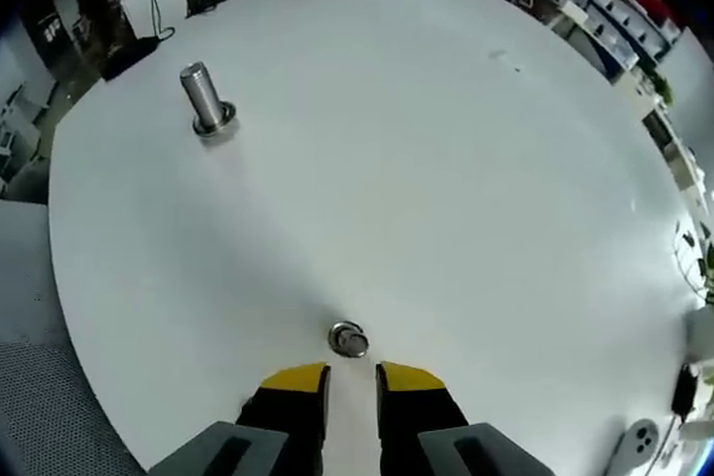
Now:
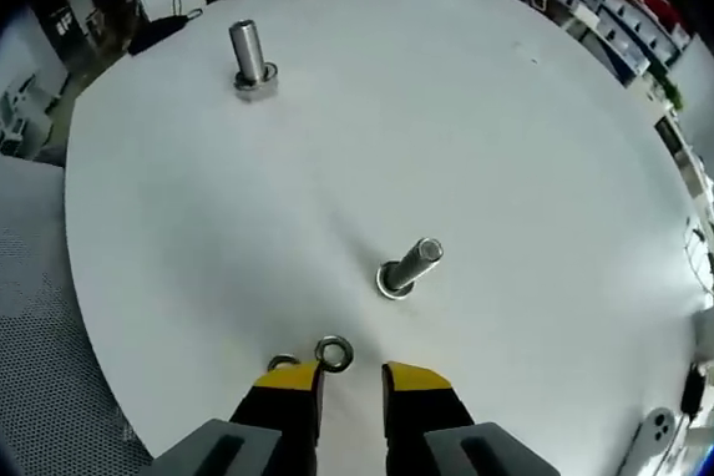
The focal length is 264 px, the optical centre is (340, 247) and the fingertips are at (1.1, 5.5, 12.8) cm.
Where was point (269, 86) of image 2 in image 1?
[229, 128]
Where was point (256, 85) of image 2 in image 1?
[214, 130]
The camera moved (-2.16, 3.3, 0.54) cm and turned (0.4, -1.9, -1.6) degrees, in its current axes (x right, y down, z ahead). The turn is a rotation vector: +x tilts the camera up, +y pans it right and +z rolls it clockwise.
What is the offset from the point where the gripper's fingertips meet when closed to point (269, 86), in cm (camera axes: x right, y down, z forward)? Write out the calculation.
In image 1: (229, 128)
Lens distortion: too large to triangulate
Estimated depth ≈ 16.9 cm
Right of the camera ≈ -5.4 cm
Down from the camera ≈ -12.3 cm
From the fingertips = (right, down, depth) − fingertips = (-5.4, -12.3, 16.9) − (1.1, 5.5, 12.8) = (-6.5, -17.8, 4.1) cm
Between the fingers? no
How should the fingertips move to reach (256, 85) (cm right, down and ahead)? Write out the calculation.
In image 1: (214, 130)
Lens distortion: too large to triangulate
Estimated depth ≈ 16.3 cm
Right of the camera ≈ -6.3 cm
Down from the camera ≈ -12.2 cm
From the fingertips = (right, down, depth) − fingertips = (-6.3, -12.2, 16.3) − (1.1, 5.5, 12.8) = (-7.4, -17.7, 3.5) cm
Between the fingers? no
